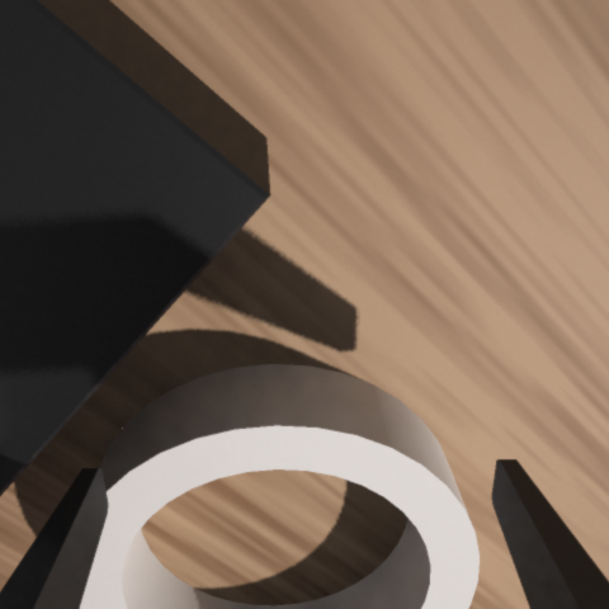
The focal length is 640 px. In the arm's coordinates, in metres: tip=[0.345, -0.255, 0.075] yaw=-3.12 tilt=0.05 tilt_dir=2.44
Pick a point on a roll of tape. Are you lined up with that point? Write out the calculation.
Roll of tape: pixel (293, 437)
Spot straight below the gripper: (295, 453)
Error right in the picture ≈ 0.000 m
Error up in the picture ≈ 0.004 m
Picture right, in the arm's axes = (cos(yaw), sin(yaw)) = (cos(-3.12), sin(-3.12)) = (-1.000, -0.022)
Picture up, in the arm's axes = (-sin(yaw), cos(yaw)) = (0.022, -1.000)
Move = error right · picture right + error up · picture up = 0.000 · (-1.000, -0.022) + 0.004 · (0.022, -1.000) = (0.000, -0.004) m
Goal = tip + move = (0.345, -0.255) + (0.000, -0.004) = (0.345, -0.259) m
Length of the move = √(0.000² + (-0.004)²) = 0.004 m
Lined up (within 0.02 m)? 0.004 < 0.02, so yes
